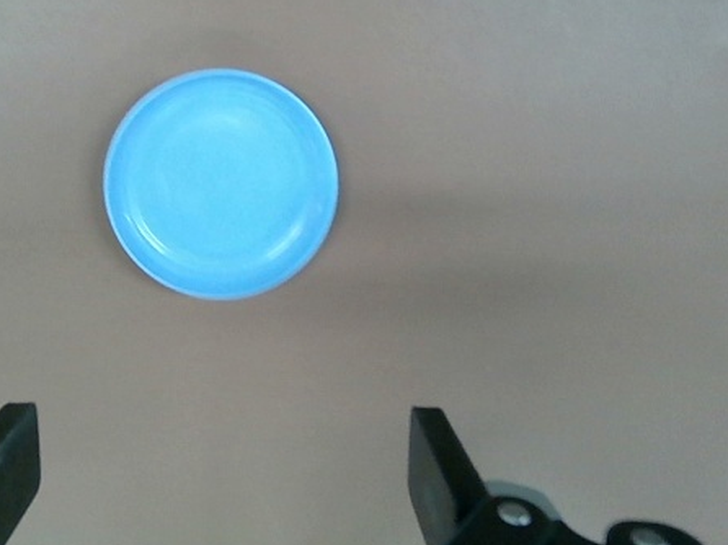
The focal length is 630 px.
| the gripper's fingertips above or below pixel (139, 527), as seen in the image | above |
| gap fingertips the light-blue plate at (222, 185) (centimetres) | 40 |
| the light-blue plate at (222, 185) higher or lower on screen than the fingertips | higher |
